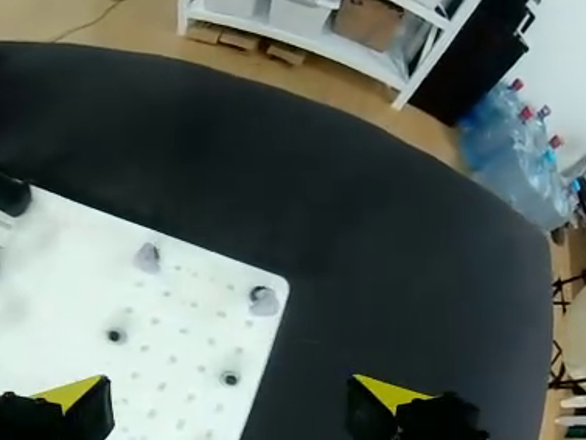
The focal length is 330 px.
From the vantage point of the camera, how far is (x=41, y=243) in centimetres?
18.9

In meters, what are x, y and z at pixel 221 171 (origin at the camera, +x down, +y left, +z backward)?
(-0.040, 0.058, -0.265)

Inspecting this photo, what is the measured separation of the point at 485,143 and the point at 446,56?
0.471 meters

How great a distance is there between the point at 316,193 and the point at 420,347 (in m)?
0.161

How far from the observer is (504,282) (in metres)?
0.322

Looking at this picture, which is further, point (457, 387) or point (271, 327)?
point (457, 387)

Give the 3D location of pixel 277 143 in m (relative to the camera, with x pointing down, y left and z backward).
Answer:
(-0.069, 0.013, -0.294)

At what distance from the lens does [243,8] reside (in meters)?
1.281

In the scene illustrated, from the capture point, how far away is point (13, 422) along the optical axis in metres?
0.043

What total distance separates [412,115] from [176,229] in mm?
1648

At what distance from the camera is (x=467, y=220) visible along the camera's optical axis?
13.16 inches

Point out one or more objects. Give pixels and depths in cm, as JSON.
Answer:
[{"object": "earbuds", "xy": [149, 255], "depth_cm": 18.3}, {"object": "board", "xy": [62, 325], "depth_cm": 17.2}]

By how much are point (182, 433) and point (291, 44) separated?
166.6 centimetres

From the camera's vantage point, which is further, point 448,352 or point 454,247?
point 454,247

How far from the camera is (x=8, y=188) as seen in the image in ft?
0.570

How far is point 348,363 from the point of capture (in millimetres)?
230

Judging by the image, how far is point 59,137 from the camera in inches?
9.33
